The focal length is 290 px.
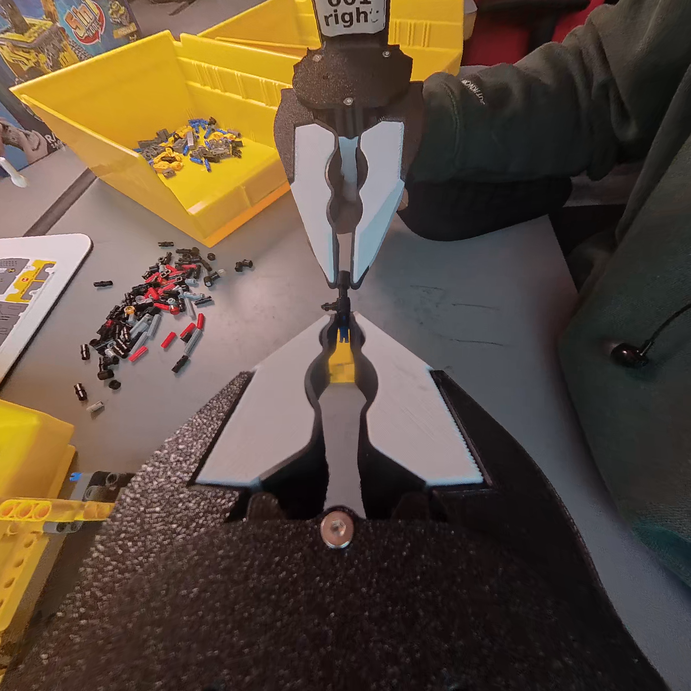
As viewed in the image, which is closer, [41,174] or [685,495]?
[685,495]

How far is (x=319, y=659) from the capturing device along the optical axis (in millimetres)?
39

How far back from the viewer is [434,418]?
0.260ft

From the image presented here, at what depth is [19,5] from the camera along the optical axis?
0.38m

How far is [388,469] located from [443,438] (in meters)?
0.02

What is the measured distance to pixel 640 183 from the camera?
0.712ft

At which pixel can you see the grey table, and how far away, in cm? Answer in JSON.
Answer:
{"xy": [467, 299], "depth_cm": 25.7}

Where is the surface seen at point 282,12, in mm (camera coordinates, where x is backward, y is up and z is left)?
(-456, 523, 99)

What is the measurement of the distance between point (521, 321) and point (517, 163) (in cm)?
16.0

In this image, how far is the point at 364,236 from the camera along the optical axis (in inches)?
6.08

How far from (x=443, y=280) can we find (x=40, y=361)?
37.0 cm

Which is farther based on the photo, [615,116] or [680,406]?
[615,116]

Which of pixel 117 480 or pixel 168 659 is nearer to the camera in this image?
pixel 168 659

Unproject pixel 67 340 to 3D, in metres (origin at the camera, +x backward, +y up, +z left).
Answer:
(-0.268, 0.004, 0.257)

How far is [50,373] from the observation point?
251 millimetres

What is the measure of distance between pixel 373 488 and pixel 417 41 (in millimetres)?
597

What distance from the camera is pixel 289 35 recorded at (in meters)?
0.48

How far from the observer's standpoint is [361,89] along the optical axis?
17.3 cm

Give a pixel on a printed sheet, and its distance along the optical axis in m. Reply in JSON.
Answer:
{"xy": [30, 284], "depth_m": 0.300}
